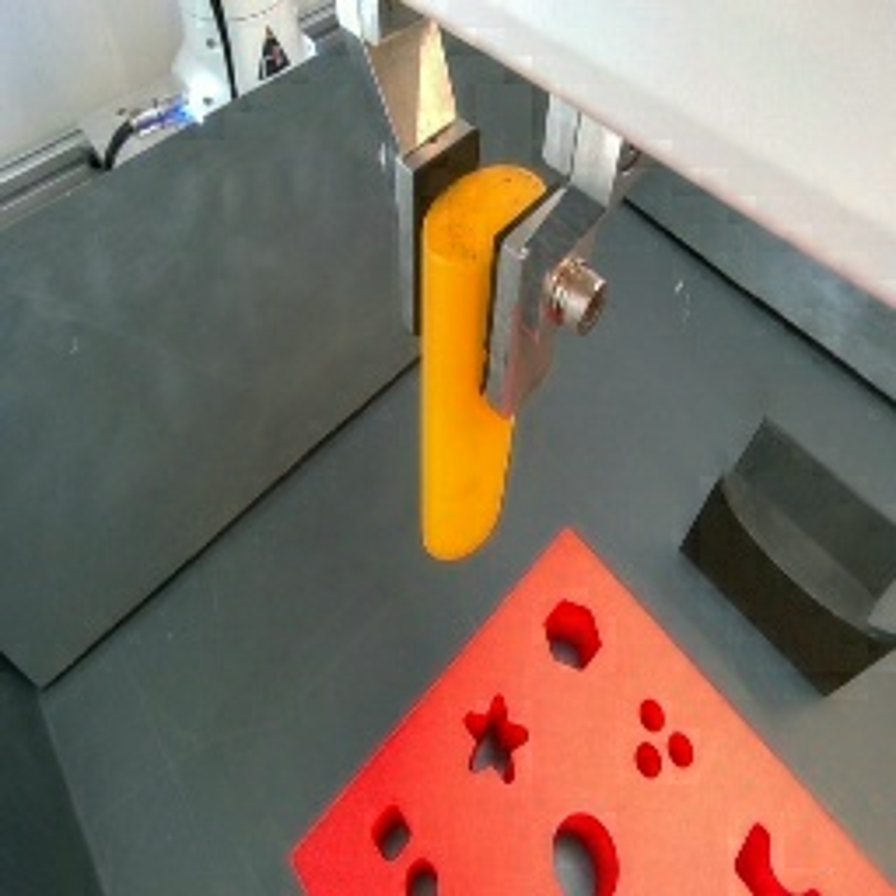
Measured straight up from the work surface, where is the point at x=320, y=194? It's 10.6 centimetres up.
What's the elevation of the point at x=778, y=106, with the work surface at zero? Its height is 34.9 centimetres.
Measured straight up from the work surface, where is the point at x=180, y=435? Its height is 5.4 centimetres.
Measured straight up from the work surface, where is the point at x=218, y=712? It's 0.0 centimetres up.
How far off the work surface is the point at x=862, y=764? It's 0.0 centimetres up.
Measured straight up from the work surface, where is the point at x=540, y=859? Its height is 5.0 centimetres.
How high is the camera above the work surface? It's 38.1 centimetres up.
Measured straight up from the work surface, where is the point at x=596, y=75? Its height is 34.5 centimetres.
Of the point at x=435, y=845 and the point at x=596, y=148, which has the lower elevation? The point at x=435, y=845 is lower.
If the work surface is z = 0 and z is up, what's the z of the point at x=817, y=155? Its height is 34.7 centimetres.
